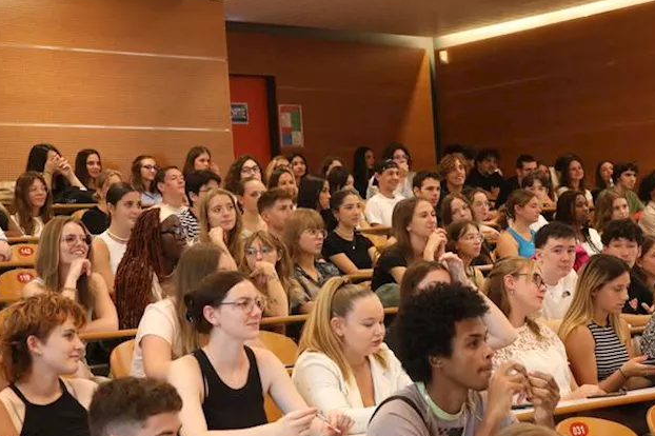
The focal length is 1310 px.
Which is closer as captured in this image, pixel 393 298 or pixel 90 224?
pixel 393 298

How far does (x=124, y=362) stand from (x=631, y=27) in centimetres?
1003

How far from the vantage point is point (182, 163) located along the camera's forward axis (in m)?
12.0

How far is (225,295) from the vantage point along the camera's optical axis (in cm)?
423

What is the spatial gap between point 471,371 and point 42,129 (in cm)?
818

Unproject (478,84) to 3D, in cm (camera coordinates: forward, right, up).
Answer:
(1577, 182, 160)

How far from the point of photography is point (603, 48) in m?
14.5

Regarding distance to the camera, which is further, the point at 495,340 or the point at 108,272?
the point at 108,272

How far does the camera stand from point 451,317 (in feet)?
11.3

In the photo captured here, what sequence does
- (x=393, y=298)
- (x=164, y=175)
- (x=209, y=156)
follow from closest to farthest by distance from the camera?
(x=393, y=298)
(x=164, y=175)
(x=209, y=156)

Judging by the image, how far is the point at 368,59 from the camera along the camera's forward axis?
15.5 m

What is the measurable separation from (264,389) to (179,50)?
7.98 m

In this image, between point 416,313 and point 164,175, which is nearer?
point 416,313

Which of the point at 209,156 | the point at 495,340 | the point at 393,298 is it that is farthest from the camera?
the point at 209,156

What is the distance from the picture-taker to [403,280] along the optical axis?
5.07 m

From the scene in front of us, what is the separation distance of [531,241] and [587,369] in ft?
10.1

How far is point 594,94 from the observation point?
1467 cm

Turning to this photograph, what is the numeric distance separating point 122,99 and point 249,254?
17.2 ft

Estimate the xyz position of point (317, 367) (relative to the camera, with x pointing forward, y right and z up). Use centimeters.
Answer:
(459, -4, -52)

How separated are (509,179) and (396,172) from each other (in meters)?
3.70

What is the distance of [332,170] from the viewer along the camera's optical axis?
1079cm

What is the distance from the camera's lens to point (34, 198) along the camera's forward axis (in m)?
9.06

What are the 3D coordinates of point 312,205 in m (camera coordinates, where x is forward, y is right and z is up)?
(9.71, -0.11, 0.09)
